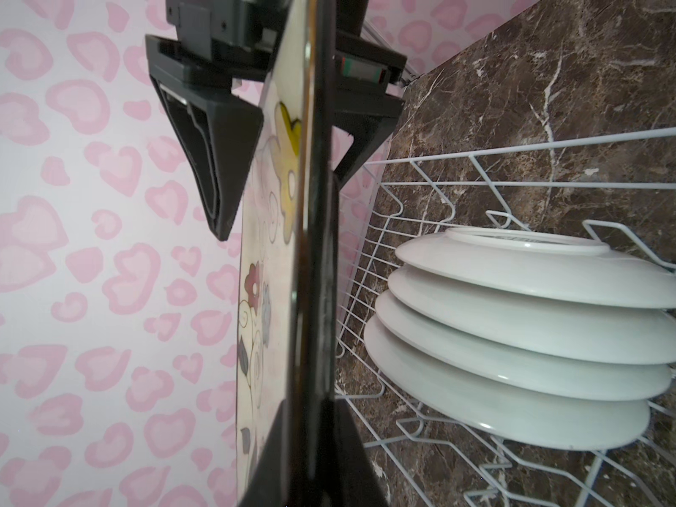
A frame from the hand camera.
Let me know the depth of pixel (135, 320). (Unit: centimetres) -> About 40.3 cm from the camera.
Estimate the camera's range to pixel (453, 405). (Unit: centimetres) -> Maybe 18.2 cm.
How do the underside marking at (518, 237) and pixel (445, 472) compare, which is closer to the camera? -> The underside marking at (518, 237), by the look of it.
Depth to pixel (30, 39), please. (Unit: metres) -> Roughly 0.346 m.
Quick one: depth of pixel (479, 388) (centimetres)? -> I'd say 17.9 cm.
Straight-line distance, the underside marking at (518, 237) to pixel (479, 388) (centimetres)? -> That's roughly 10.4 cm.
